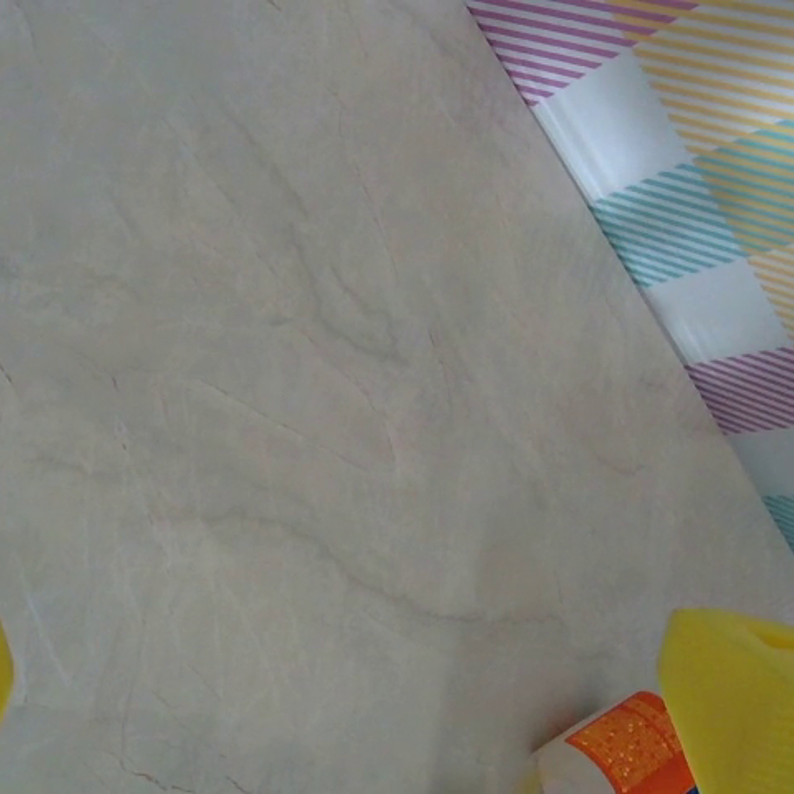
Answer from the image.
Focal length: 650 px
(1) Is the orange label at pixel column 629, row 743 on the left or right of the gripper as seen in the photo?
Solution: Right
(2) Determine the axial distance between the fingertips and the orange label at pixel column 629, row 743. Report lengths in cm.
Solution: About 17.1 cm
